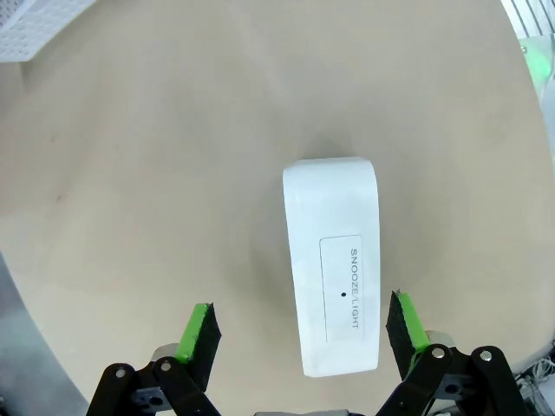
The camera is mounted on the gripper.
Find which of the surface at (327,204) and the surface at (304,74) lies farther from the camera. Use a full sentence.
Ranking the surface at (327,204) and the surface at (304,74) by depth, the farther comes out as the surface at (304,74).
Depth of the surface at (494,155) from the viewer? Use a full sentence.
The distance between the lens and the surface at (494,155) is 7.9 inches.
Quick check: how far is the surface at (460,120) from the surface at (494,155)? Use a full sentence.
A string stretched from the surface at (460,120) to the surface at (494,155) would measure 1.6 inches.
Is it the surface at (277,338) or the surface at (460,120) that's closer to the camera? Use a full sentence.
Looking at the surface at (277,338) and the surface at (460,120), what sits nearer the lens is the surface at (460,120).
